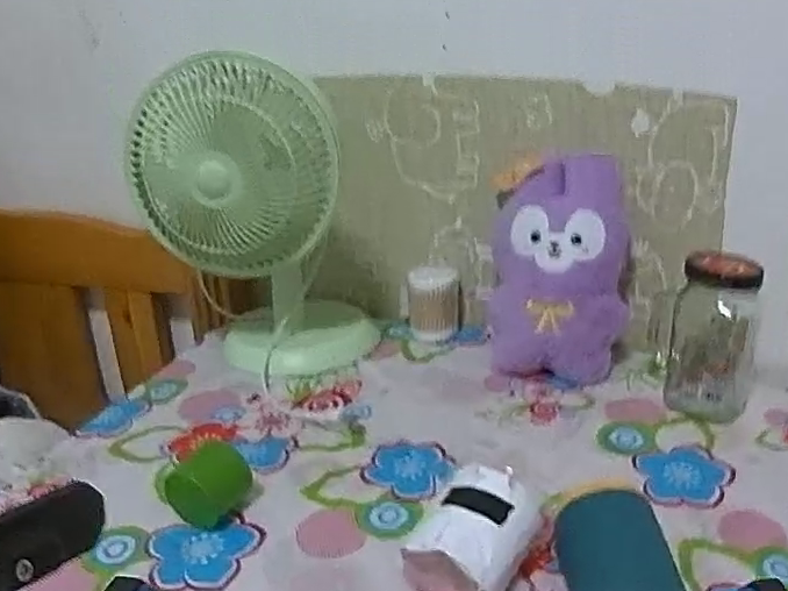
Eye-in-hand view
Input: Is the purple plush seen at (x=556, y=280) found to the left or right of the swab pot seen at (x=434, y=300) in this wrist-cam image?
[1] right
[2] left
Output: [1] right
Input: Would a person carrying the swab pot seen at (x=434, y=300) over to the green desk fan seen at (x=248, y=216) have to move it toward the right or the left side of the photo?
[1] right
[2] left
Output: [2] left
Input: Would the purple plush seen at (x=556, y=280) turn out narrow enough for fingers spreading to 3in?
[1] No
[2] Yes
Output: [1] No
